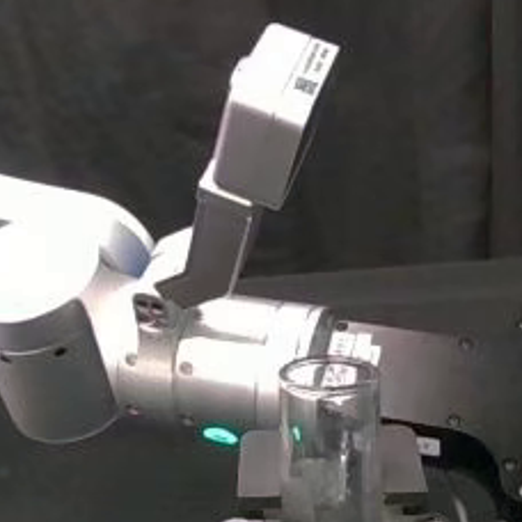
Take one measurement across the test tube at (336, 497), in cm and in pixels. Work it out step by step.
Real size ≈ 1.6 cm
Endpoints: (282, 499), (383, 496)
Size in the image = sqrt((383 - 282)^2 + (499 - 496)^2) = 101 px
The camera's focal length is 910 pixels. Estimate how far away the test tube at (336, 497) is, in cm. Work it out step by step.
Depth = focal length * real size / size in the image = 910 * 1.6 / 101 = 14.4 cm
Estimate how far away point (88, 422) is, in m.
0.374
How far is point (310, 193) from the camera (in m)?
1.256
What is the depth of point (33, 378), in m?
0.359
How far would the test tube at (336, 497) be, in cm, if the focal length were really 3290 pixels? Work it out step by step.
Depth = focal length * real size / size in the image = 3290 * 1.6 / 101 = 52.1 cm
